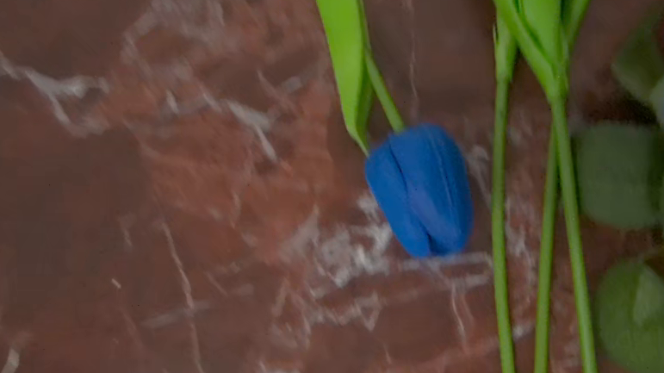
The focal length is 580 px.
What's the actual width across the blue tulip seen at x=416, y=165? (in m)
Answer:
0.031
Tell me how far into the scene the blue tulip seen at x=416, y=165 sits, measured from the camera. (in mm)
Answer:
199
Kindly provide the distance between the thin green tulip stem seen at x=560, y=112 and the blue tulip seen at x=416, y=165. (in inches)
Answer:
2.3
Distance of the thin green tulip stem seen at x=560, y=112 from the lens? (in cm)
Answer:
21.6
